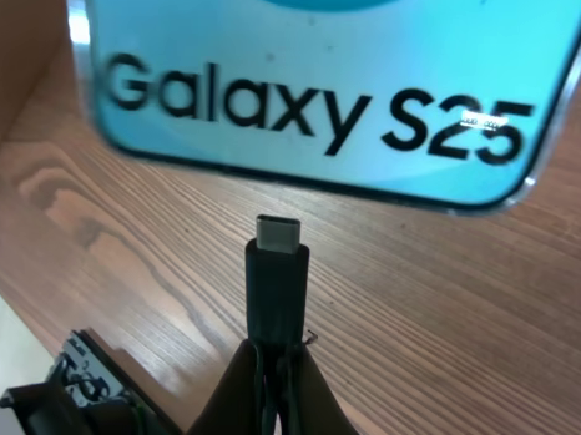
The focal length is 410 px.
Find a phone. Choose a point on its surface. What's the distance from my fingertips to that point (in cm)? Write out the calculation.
Where the fingertips would meet: at (273, 358), depth ≈ 9.5 cm
Phone: at (379, 92), depth ≈ 5.4 cm
Ahead = object depth - fingertip depth = 5.4 - 9.5 = -4.1 cm
Right of the fingertips ≈ 1.4 cm
Down from the fingertips ≈ -5.0 cm
Total distance = √(ahead² + right² + down²) = √((-4.1)² + 1.4² + (-5.0)²) = 6.6 cm
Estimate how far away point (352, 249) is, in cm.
40.4
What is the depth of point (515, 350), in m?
0.324
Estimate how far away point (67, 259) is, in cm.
57.3
